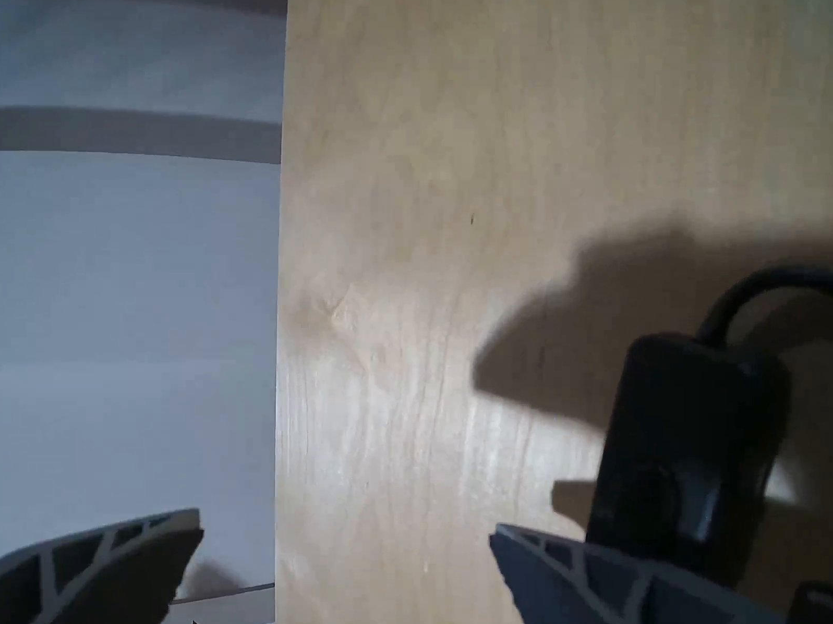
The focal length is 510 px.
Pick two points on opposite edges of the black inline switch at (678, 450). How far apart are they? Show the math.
Physical span ≈ 2.9 cm
Endpoints: (607, 431), (767, 474)
Span in the image = √((767 - 607)² + (474 - 431)²) = 166 px
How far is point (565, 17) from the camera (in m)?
0.110
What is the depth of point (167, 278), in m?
1.227
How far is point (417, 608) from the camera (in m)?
0.197
